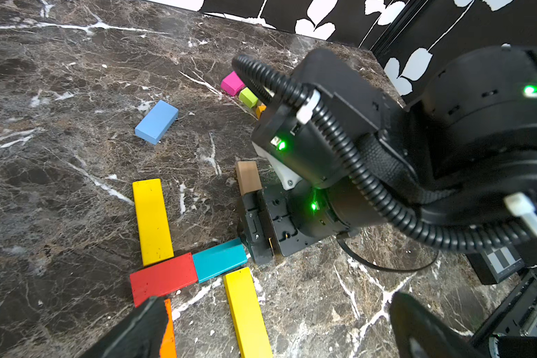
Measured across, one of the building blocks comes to 1.2in.
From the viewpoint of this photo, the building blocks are 9.5in away.
